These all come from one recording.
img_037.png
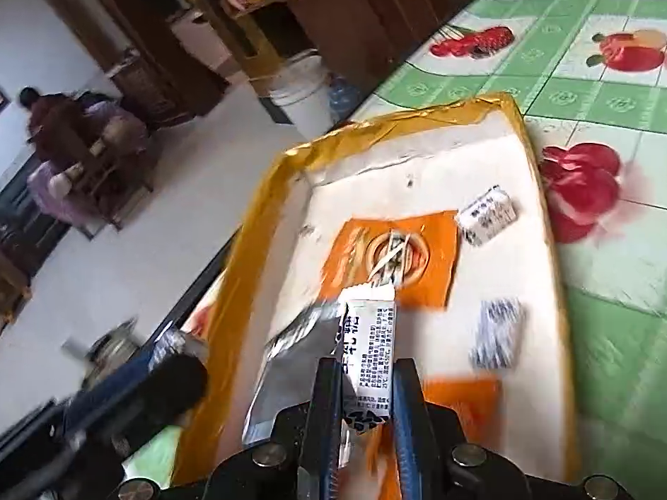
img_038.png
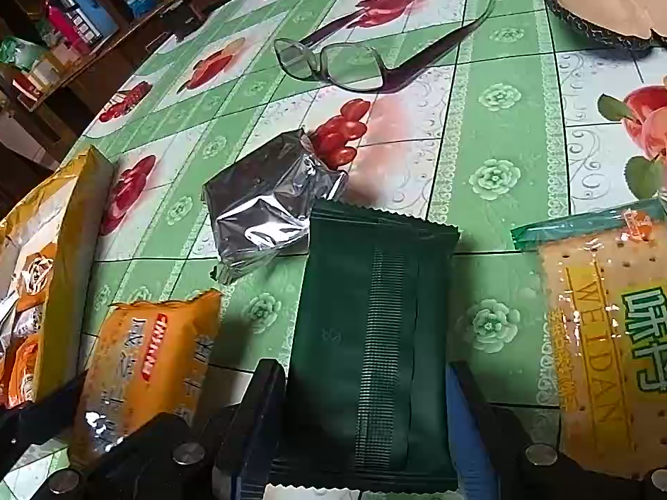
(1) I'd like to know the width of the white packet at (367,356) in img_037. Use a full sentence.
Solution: The true width of the white packet at (367,356) in img_037 is 1.6 centimetres.
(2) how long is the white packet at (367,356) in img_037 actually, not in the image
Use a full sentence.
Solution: Taking its longest dimension, the white packet at (367,356) in img_037 measures about 4.3 centimetres.
